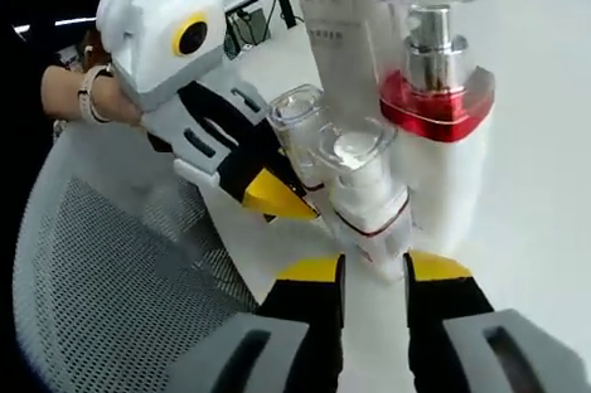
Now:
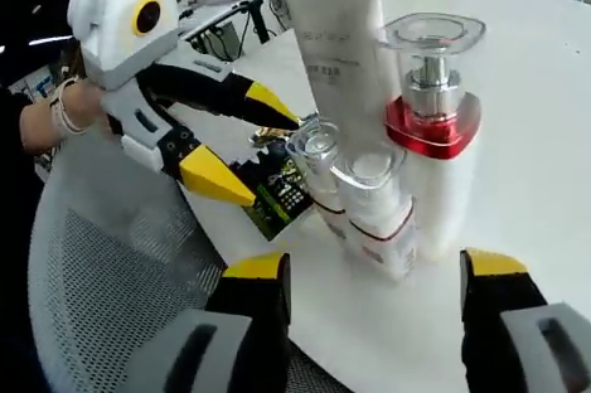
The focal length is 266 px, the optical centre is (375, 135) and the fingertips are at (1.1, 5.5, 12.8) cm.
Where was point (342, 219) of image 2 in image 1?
[326, 206]
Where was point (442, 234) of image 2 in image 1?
[448, 235]
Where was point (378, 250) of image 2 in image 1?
[365, 245]
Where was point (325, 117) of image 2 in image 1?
[322, 90]
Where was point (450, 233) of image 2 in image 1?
[457, 234]
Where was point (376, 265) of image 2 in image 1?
[366, 263]
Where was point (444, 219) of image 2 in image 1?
[448, 217]
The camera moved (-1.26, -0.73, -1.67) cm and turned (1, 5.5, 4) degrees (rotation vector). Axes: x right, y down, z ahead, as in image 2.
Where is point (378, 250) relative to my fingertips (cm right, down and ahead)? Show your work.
Match in image 1: (365, 245)
Lens distortion: small
With the camera's turn undone = (365, 245) rotated by (-1, -5.5, -4) degrees = (347, 253)
Disparity in x = 347 - 378 = -31 px
Pixels from centre = 347 - 375 = -28 px
Depth = (focal length * move right - pixels from centre * move ahead) / disparity = (266 * (-1.26) - (-28) * (-1.67)) / (-31) = (-335.16 - 46.76) / (-31) = -381.92 / (-31) = 12.3 cm
Right of the camera ≈ 0.2 cm
Down from the camera ≈ 5.7 cm
From the fingertips = (right, down, depth) - fingertips = (0.2, 5.7, 12.3) - (1.1, 5.5, 12.8) = (-0.9, 0.2, -0.5) cm
Between the fingers? yes
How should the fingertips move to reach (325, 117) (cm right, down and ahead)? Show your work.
Match in image 1: (322, 90)
Lens distortion: small
With the camera's turn undone = (322, 90) rotated by (-1, -5.5, -4) degrees = (292, 98)
Disparity in x = 292 - 325 = -33 px
Pixels from centre = 292 - 375 = -83 px
Depth = (focal length * move right - pixels from centre * move ahead) / disparity = (266 * (-1.26) - (-83) * (-1.67)) / (-33) = (-335.16 - 138.61) / (-33) = -473.77 / (-33) = 14.4 cm
Right of the camera = (x - centre x) * depth / focal length = (325 - 375) * 14.4 / 266 = -2.7 cm
Down from the camera = (y - centre y) * depth / focal length = (117 - 135) * 14.4 / 266 = -1.0 cm
From the fingertips = (right, down, depth) - fingertips = (-2.7, -1.0, 14.4) - (1.1, 5.5, 12.8) = (-3.8, -6.5, 1.6) cm
Between the fingers? no
